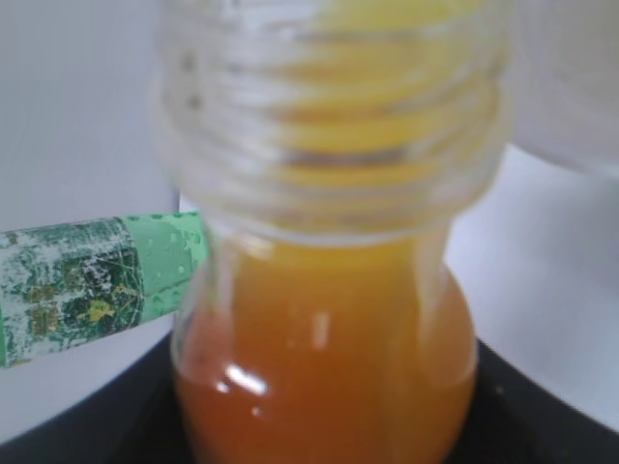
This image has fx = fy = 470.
Input: Need depth of the spot at (540, 304) from the camera. Answer in a sentence.
Output: The z-distance from the camera to the spot at (540, 304) is 142 mm.
Input: What's the camera's distance to the spot at (463, 435)? Answer in a sentence.
Output: From the look of it, the spot at (463, 435) is 88 mm from the camera.
Input: Checking: how far is the spot at (501, 343) from the spot at (53, 339)? Answer in a sentence.
Output: The distance from the spot at (501, 343) to the spot at (53, 339) is 192 mm.
Input: Does the spot at (591, 334) or the spot at (12, 347) sit farther from the camera? Answer in a sentence.
Output: Of the spot at (591, 334) and the spot at (12, 347), the one farther from the camera is the spot at (12, 347).
Input: Work out how far the spot at (501, 343) is from the camera's viewpoint. Answer in a sentence.
Output: The distance between the lens and the spot at (501, 343) is 152 mm.
Input: does the camera sit more than 110 mm from the spot at (49, 339)
Output: yes
Input: For this image, is the spot at (53, 339) less than 450 mm away from the camera?
Output: yes
